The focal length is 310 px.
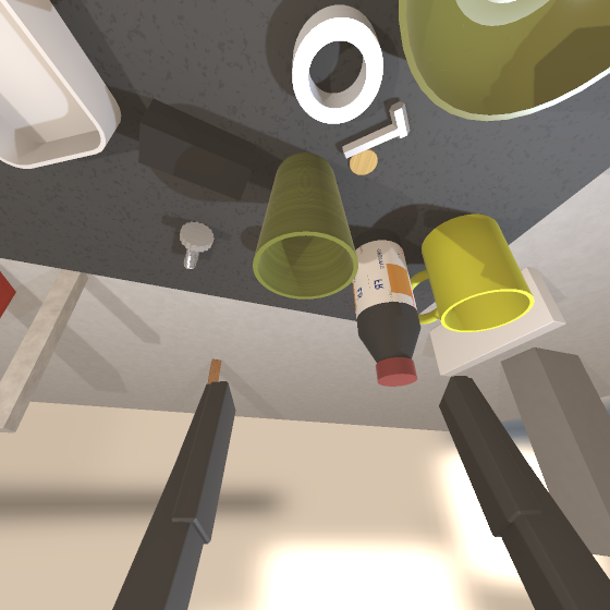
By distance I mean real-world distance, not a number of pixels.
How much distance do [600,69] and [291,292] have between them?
19.9cm

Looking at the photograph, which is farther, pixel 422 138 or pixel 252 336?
pixel 252 336

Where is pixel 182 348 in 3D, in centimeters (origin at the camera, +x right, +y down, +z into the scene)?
(-96.7, 34.0, 241.0)

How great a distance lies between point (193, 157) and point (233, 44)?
0.215 feet

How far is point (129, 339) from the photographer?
7.467 feet

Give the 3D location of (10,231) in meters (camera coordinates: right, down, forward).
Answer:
(-0.280, -0.070, 0.290)

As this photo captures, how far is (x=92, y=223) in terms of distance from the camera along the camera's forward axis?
0.28m

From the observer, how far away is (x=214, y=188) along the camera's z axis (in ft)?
0.71

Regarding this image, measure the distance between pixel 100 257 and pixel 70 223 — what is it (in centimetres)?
4.7

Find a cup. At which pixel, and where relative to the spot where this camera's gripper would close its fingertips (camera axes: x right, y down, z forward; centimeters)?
(305, 214), offset (-1.1, -8.3, 7.5)

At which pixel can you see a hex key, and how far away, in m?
[383,133], 0.206 m

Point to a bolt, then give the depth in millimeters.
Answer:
(195, 241), 269 millimeters

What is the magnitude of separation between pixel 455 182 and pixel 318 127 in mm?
121

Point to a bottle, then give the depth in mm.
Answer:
(386,306), 243 mm

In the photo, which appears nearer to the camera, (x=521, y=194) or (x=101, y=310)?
(x=521, y=194)

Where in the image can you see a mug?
(470,271)

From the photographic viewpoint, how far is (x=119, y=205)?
26.5cm

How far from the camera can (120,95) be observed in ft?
0.63

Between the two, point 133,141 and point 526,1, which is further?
point 133,141

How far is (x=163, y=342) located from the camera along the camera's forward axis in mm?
2325

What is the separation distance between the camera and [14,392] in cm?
120.7

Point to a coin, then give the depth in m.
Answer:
(364, 162), 0.230 m

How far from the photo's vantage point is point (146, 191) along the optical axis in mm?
253
